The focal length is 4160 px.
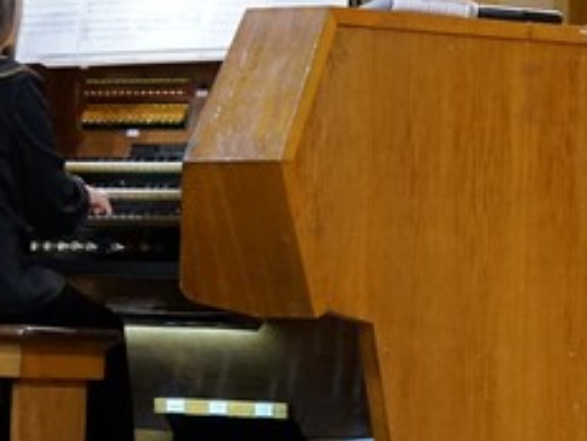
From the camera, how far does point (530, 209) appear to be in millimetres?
6811

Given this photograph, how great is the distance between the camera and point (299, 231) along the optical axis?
6.17 metres

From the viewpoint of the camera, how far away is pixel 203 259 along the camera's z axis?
20.6 feet

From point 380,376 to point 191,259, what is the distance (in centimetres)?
36

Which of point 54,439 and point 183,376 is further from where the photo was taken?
point 183,376

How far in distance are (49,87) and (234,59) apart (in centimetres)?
132

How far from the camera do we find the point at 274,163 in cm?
612

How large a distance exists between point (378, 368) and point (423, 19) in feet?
1.84

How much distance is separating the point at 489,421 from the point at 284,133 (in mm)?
749

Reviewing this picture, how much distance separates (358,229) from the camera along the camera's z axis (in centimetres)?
636

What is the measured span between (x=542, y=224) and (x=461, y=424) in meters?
0.43

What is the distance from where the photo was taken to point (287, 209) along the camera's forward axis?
614 cm

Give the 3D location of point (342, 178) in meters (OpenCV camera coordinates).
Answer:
(0.07, -0.06, 6.33)

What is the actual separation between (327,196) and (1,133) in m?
0.65

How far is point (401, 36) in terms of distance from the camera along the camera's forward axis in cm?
650

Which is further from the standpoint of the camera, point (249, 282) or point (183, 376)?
point (183, 376)

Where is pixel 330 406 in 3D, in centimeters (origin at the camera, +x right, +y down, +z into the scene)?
(7, 33, 750)

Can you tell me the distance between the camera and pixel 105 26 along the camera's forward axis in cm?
738

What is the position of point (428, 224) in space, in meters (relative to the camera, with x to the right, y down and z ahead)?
(0.21, 0.01, 6.55)

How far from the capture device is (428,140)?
6.56 m
